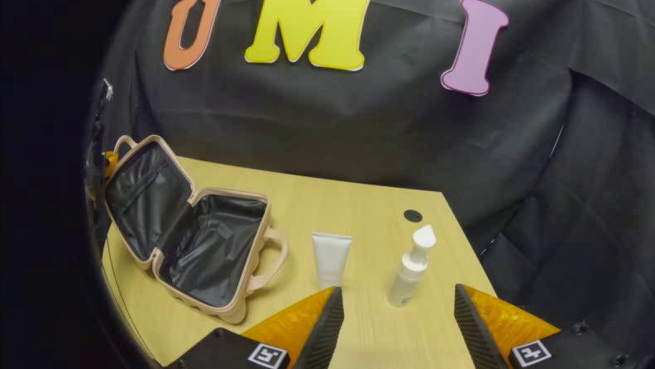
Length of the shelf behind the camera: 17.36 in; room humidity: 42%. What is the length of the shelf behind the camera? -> 17.36 in
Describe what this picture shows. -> A gripper with two fingers faces a light wood table holding an open small case, a white tube and a white bottle, with colorful letters on a black cloth behind.
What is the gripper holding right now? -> Nothing, it's empty.
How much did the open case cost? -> The photo can't show what the case cost.
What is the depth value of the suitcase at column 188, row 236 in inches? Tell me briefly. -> It's 21 inches away.
